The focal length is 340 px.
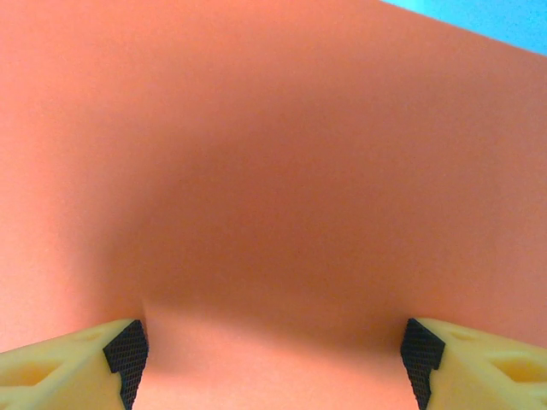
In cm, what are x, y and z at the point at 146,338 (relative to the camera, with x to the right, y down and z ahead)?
(-3.6, 3.7, 9.4)

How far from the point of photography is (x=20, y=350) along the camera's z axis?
7.2 cm

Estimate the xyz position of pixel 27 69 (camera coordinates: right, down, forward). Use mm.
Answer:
(-56, -32, 76)

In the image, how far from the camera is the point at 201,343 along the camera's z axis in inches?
3.56

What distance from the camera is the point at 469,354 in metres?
0.07

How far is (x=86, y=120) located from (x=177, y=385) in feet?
0.24

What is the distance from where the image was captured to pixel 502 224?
8.3cm

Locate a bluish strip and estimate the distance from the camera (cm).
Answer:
(496, 13), 7.3 cm

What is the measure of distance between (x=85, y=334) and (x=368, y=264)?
7.2cm

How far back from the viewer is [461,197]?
0.269 ft

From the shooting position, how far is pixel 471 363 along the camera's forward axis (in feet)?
0.21

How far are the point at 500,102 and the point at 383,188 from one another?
0.03 meters

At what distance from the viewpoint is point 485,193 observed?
82mm

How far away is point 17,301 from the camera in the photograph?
0.09m

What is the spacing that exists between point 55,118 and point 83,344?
0.05 metres
